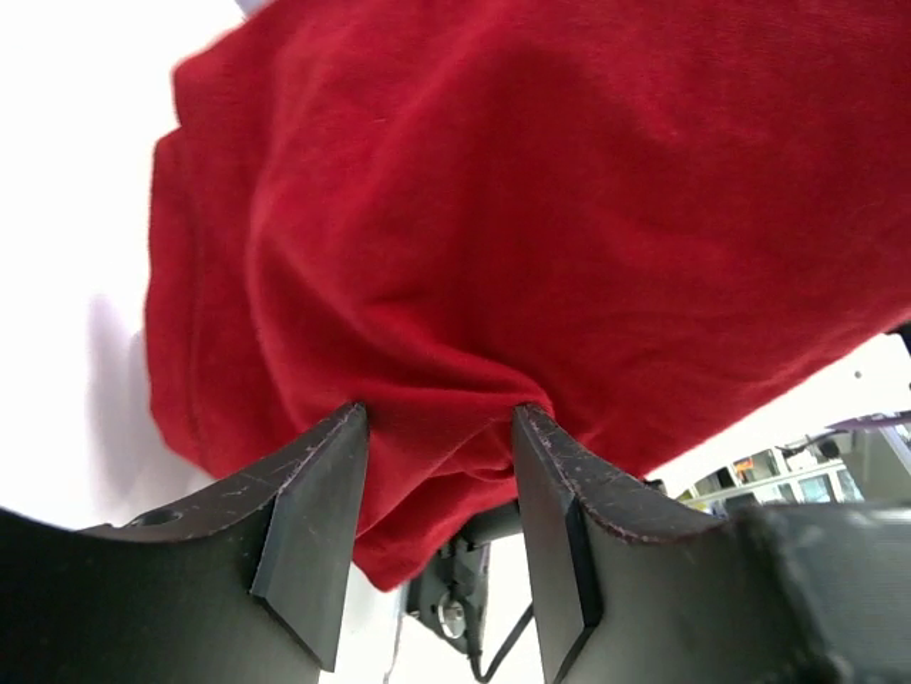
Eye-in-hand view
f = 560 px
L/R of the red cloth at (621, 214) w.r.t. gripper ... right
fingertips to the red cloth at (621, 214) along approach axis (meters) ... 0.021
